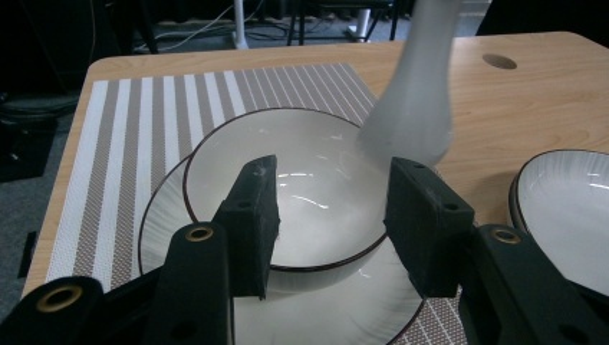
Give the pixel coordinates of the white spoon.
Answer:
(415, 101)

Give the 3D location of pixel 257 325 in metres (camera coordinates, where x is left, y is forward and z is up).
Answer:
(0.025, 0.168, -0.082)

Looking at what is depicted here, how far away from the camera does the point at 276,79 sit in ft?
1.218

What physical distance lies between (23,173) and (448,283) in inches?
52.99

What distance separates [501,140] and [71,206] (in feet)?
1.301

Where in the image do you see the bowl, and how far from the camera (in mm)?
(302,190), 223 mm

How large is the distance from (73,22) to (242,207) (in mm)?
1294

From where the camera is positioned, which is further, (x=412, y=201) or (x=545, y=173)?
(x=545, y=173)

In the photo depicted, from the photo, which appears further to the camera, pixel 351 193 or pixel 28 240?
pixel 28 240

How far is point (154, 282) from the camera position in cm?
6.6

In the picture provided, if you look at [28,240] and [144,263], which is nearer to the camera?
[144,263]

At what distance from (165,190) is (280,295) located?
0.102 meters

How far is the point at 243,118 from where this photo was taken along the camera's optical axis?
0.643ft

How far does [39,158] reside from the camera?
1.065 m

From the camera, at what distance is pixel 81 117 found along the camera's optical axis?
0.971ft

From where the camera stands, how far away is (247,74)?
374 mm

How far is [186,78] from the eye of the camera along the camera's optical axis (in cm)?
35.8

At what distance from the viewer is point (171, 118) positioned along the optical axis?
30.6 cm

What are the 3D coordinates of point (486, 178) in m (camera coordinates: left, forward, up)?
(-0.166, 0.283, -0.005)
